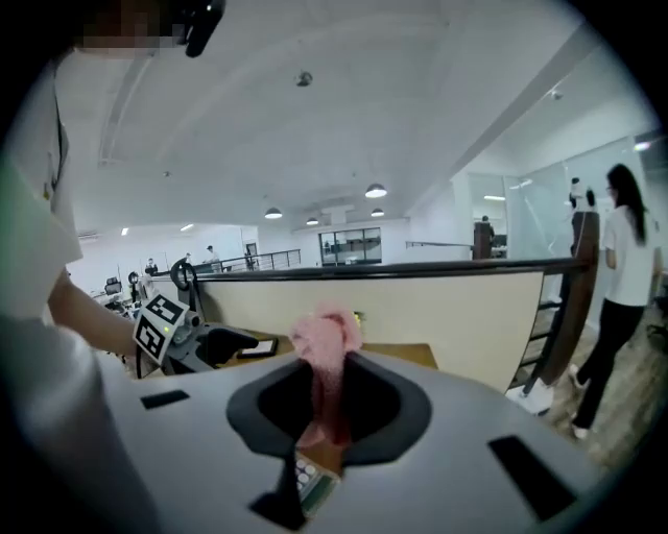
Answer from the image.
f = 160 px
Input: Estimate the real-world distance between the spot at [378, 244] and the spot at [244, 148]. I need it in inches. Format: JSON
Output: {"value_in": 200.1}
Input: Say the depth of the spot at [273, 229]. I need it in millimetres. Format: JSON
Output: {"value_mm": 6295}
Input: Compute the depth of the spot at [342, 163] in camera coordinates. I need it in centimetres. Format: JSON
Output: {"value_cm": 353.1}
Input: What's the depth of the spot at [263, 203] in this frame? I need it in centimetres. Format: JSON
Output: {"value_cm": 511.0}
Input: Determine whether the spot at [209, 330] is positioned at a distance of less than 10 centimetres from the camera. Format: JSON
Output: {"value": false}
